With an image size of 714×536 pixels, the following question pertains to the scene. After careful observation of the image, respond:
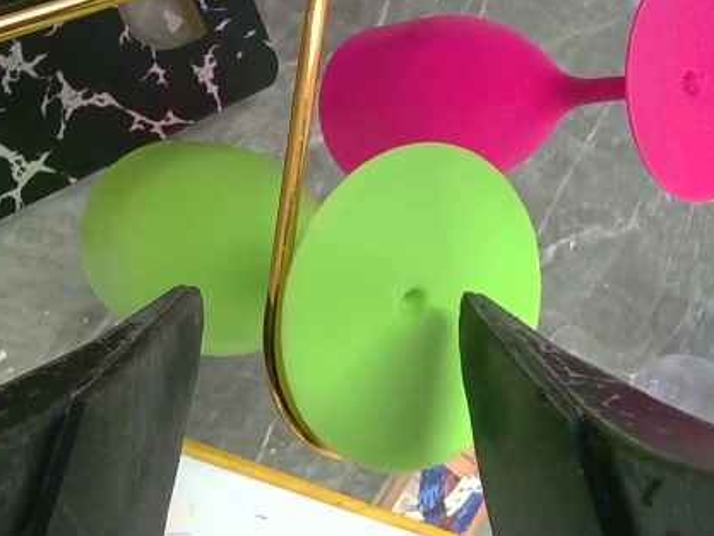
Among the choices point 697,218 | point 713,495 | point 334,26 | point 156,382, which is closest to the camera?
point 713,495

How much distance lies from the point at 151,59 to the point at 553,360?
0.334 m

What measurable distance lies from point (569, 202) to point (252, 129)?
1.137ft

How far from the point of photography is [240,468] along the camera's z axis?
0.315 meters

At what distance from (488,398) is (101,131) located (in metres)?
0.310

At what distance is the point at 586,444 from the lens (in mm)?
85

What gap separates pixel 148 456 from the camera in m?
0.114

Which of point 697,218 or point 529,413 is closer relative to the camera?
point 529,413

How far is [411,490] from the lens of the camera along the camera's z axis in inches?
22.38

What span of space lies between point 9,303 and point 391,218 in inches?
11.97

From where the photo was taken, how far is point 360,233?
5.68 inches

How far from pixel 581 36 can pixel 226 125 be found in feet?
1.244

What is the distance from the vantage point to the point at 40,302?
0.382m

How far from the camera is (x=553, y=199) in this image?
0.637m

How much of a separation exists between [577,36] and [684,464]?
0.634 m

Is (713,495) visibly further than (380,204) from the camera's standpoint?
No

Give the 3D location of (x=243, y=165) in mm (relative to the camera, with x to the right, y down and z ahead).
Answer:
(-39, -35, 228)

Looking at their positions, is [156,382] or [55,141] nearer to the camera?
[156,382]

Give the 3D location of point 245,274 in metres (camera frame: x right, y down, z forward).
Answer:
(-0.034, 0.002, 0.203)

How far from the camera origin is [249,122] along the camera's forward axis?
1.446 ft

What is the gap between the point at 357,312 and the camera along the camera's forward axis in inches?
5.82

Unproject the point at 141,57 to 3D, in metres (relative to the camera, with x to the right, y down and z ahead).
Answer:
(-0.124, -0.121, 0.373)

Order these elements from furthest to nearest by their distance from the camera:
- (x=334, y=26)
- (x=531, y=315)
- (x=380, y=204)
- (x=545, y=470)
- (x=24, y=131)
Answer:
(x=334, y=26)
(x=24, y=131)
(x=531, y=315)
(x=380, y=204)
(x=545, y=470)
